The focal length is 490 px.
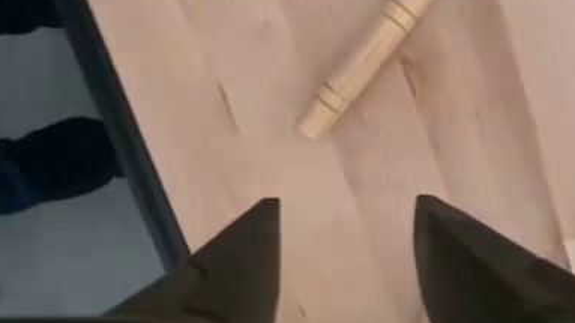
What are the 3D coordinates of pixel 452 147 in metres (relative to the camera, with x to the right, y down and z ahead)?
(0.082, -0.007, 0.238)

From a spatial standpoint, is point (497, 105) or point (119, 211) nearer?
point (497, 105)

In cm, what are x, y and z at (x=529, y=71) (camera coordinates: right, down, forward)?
(11.3, -4.2, 22.1)

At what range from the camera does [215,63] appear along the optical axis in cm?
25.9

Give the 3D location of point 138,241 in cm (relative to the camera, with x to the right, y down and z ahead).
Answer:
(-38.4, 20.5, 128.7)

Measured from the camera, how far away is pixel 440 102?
0.769ft

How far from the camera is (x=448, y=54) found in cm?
22.8

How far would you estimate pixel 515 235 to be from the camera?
240 millimetres

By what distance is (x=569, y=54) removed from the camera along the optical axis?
21.5 cm

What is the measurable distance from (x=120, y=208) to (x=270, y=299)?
4.131 ft

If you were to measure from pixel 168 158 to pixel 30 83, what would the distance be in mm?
1110

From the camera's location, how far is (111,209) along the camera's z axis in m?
1.279

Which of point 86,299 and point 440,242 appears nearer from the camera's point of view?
point 440,242

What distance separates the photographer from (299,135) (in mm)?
256

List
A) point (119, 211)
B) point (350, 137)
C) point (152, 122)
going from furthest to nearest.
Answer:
point (119, 211)
point (152, 122)
point (350, 137)

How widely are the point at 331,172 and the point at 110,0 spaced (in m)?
0.153

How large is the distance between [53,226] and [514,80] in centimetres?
135.2

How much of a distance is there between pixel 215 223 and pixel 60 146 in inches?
30.10

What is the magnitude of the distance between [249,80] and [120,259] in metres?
1.178

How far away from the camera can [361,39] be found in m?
0.229

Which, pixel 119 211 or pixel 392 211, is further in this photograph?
pixel 119 211

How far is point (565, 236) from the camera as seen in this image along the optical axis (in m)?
0.234

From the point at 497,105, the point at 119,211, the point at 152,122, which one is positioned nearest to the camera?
the point at 497,105
